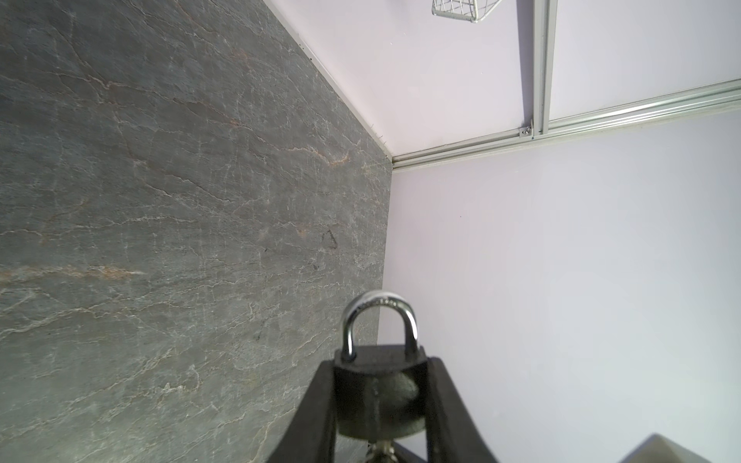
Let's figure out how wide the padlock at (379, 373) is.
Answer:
~2.9 cm.
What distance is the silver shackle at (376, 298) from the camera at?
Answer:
~8.3 cm.
